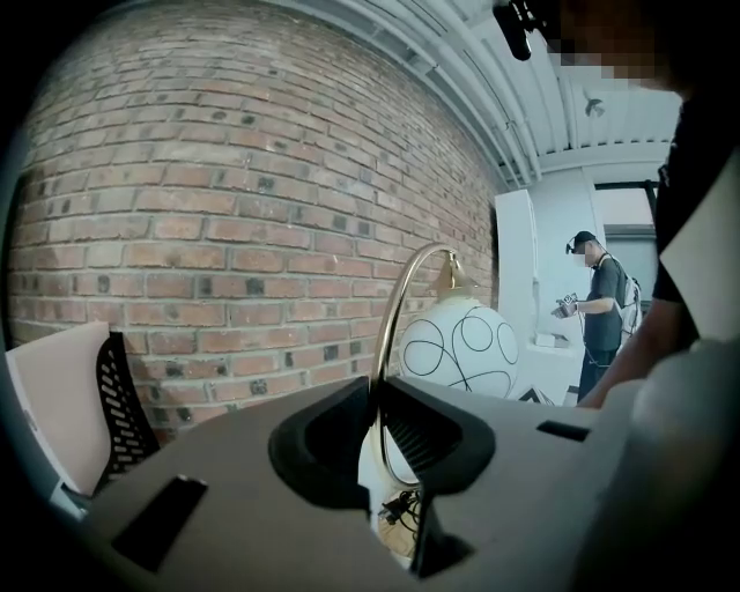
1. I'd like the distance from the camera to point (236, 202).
I'd say 29 centimetres.
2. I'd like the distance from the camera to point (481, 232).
I'd say 104 centimetres.
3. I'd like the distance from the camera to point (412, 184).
I'd say 60 centimetres.
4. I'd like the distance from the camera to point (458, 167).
I'd say 85 centimetres.
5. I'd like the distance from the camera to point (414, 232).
I'd say 62 centimetres.
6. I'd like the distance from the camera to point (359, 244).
I'd say 48 centimetres.
